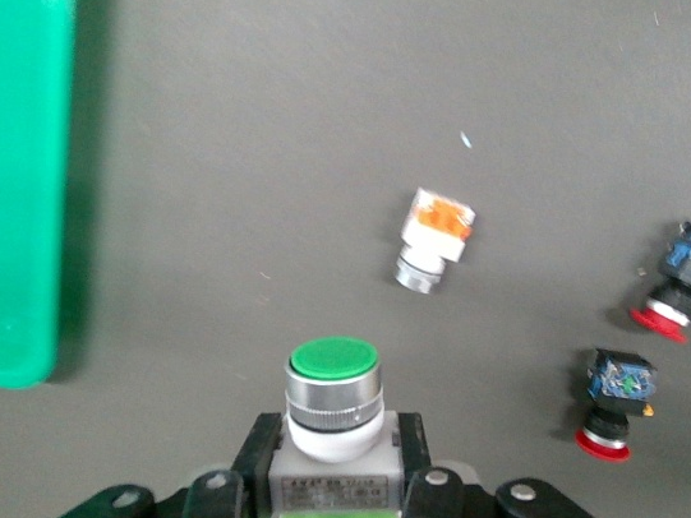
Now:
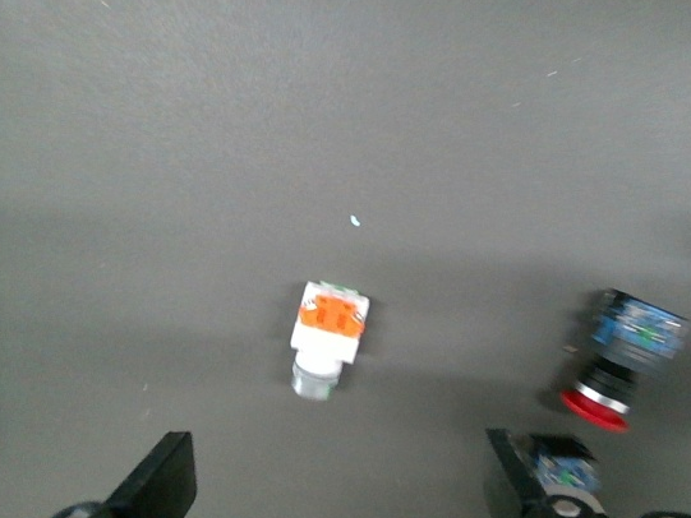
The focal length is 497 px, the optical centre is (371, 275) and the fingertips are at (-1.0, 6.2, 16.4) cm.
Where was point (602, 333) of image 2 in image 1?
[674, 257]
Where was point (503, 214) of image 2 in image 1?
[598, 144]
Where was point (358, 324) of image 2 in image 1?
[465, 228]
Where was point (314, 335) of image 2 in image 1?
[427, 233]
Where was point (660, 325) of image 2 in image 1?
out of view
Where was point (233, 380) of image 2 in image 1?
[344, 273]
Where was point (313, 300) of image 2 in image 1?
[429, 204]
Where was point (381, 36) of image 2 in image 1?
out of view
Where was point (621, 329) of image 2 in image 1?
out of view
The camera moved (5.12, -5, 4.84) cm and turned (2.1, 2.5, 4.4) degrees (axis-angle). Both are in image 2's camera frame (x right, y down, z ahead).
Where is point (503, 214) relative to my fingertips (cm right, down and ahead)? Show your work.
Same point in image 1: (598, 144)
Lens distortion: small
Corrected for the turn = (598, 144) rotated by (-2.1, -2.5, -4.4) degrees = (561, 150)
Shift in y = 150 - 214 = -64 px
Pixels from centre = 150 - 275 = -125 px
Depth = (focal length · move down - pixels from centre · move ahead) / shift = (497 · (-5) - (-125) · 4.84) / (-64) = (-2485 - (-605)) / (-64) = -1880 / (-64) = 29.4 cm
Right of the camera = (x - centre x) · depth / focal length = (503 - 371) · 29.4 / 497 = 7.8 cm
Down from the camera = (y - centre y) · depth / focal length = (214 - 275) · 29.4 / 497 = -3.6 cm
Offset = (right, down, depth) - fingertips = (7.8, -3.6, 29.4) - (-1.0, 6.2, 16.4) = (8.8, -9.8, 13.0) cm
Between the fingers? no
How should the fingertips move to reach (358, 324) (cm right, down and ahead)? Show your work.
Same point in image 1: (465, 228)
Lens distortion: small
Corrected for the turn = (465, 228) rotated by (-2.1, -2.5, -4.4) degrees = (439, 240)
Shift in y = 240 - 324 = -84 px
Pixels from centre = 240 - 275 = -35 px
Depth = (focal length · move down - pixels from centre · move ahead) / shift = (497 · (-5) - (-35) · 4.84) / (-84) = (-2485 - (-169.4)) / (-84) = -2315.6 / (-84) = 27.6 cm
Right of the camera = (x - centre x) · depth / focal length = (358 - 371) · 27.6 / 497 = -0.7 cm
Down from the camera = (y - centre y) · depth / focal length = (324 - 275) · 27.6 / 497 = 2.7 cm
Offset = (right, down, depth) - fingertips = (-0.7, 2.7, 27.6) - (-1.0, 6.2, 16.4) = (0.3, -3.5, 11.2) cm
Between the fingers? no
